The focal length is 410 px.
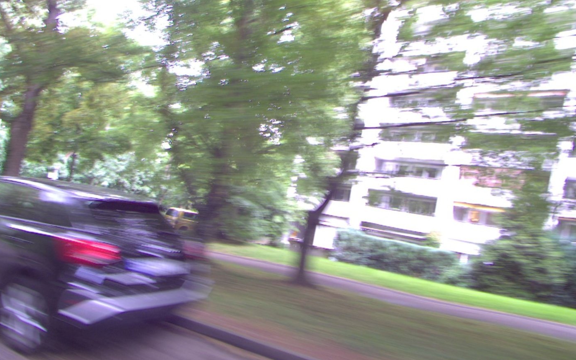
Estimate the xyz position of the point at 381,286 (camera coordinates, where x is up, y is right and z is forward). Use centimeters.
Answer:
(-317, 287, 1231)

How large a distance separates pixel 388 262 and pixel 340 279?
10.7 meters

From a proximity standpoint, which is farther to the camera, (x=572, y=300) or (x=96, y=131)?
(x=96, y=131)

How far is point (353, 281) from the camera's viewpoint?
41.8 ft

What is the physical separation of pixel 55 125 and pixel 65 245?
24.1 meters

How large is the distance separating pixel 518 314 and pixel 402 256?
1148cm

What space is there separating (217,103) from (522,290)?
16922 millimetres

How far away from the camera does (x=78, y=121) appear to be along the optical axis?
71.3ft

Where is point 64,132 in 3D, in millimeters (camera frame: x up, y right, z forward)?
(2695, -13209, 24286)

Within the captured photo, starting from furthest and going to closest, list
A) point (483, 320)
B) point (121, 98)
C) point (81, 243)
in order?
point (121, 98)
point (483, 320)
point (81, 243)

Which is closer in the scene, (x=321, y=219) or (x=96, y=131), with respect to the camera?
(x=321, y=219)

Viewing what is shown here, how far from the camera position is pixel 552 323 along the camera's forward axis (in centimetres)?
974

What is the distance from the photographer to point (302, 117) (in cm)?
805

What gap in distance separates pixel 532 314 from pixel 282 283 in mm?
6676

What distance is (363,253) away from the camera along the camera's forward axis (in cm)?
2304

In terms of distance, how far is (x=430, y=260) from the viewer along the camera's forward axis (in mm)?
20995

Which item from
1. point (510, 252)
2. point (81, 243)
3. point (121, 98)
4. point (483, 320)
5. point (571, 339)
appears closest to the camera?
point (81, 243)

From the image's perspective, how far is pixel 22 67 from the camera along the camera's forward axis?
9.92m

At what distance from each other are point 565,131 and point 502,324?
496 centimetres

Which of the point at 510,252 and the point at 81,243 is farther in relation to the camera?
the point at 510,252

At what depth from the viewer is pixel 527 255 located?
60.1 feet

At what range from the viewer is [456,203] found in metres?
30.0

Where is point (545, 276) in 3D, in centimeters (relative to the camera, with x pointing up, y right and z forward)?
(-399, 1111, 1733)
